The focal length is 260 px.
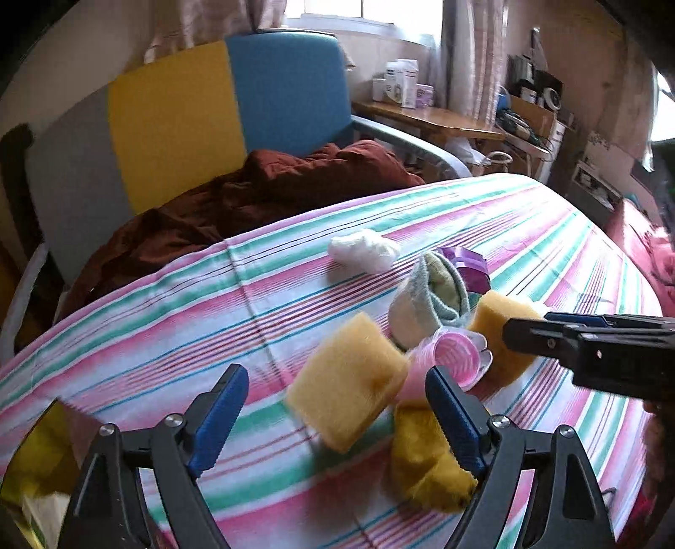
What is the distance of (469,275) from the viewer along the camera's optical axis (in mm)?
219

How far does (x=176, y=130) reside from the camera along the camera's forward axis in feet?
1.64

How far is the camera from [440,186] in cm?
38.4

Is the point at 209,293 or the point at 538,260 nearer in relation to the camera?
the point at 209,293

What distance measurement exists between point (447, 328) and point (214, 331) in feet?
0.59

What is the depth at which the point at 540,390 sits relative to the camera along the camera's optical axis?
0.16 metres

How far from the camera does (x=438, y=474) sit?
98 mm

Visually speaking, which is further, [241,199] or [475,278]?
[241,199]

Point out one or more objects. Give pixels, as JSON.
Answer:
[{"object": "gold tray", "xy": [34, 448]}]

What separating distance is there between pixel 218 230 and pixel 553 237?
0.65 metres

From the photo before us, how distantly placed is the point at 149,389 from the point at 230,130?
2.283ft

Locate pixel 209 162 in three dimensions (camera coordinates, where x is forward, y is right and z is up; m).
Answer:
(0.600, -0.357, 0.377)

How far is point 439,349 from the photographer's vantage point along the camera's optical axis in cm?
13.1

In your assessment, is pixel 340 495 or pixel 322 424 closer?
pixel 322 424

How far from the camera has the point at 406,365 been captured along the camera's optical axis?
0.11 meters

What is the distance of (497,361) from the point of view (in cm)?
15.5

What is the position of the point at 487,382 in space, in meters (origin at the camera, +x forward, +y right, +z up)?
(0.174, 0.121, -0.069)

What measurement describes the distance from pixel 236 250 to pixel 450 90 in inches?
59.56
